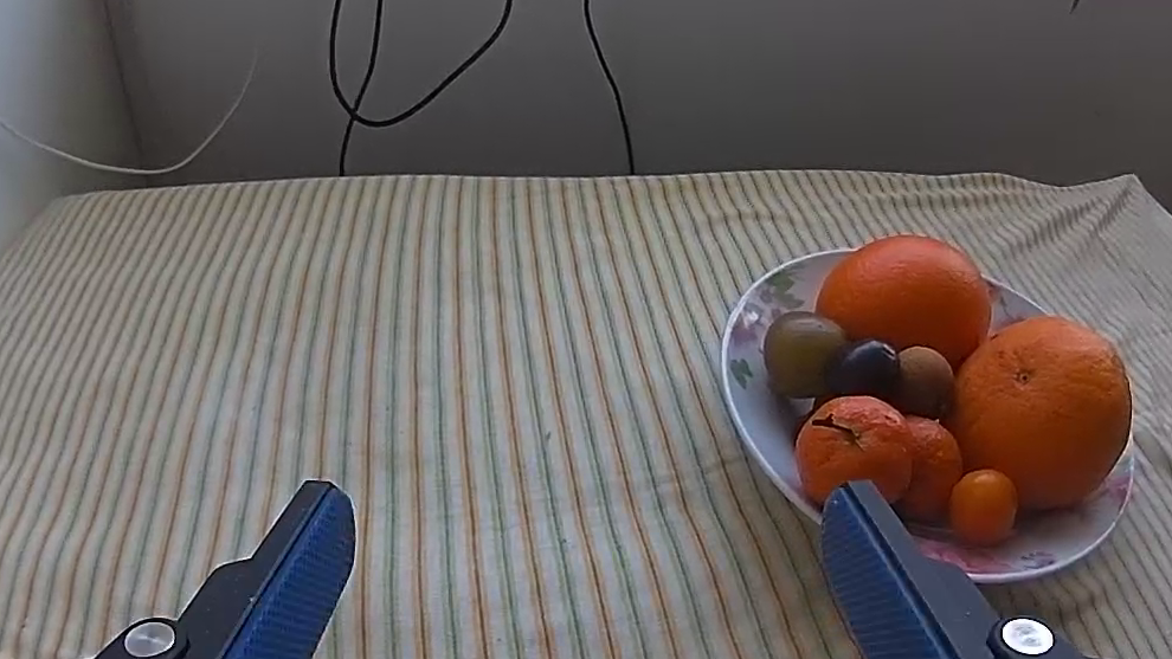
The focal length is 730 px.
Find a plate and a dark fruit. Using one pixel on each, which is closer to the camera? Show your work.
Plate: pixel (1047, 543), depth ≈ 19.9 cm
Dark fruit: pixel (796, 350), depth ≈ 24.7 cm
Depths: 19.9 < 24.7
Closer: plate
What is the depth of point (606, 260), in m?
0.352
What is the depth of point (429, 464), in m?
0.254
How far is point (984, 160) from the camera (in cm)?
61.1
